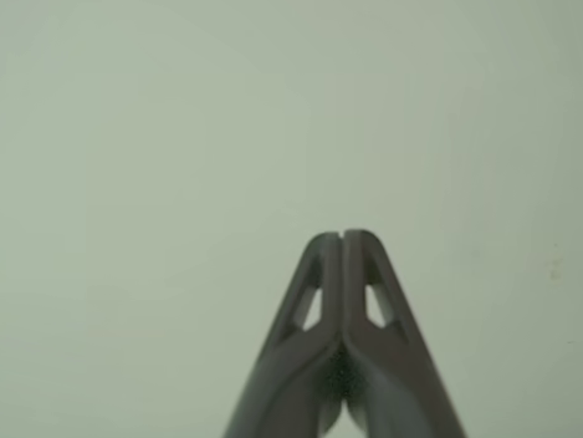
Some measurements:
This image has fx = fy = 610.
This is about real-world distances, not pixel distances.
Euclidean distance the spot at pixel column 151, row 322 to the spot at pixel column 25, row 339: 156 mm.
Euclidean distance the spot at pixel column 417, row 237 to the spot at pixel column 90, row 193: 355 mm.
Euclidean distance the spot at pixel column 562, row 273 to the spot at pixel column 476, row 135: 210 mm.
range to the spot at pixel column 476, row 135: 618 mm.
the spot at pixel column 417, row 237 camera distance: 681 mm.
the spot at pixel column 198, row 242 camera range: 689 mm.
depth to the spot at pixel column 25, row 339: 761 mm.
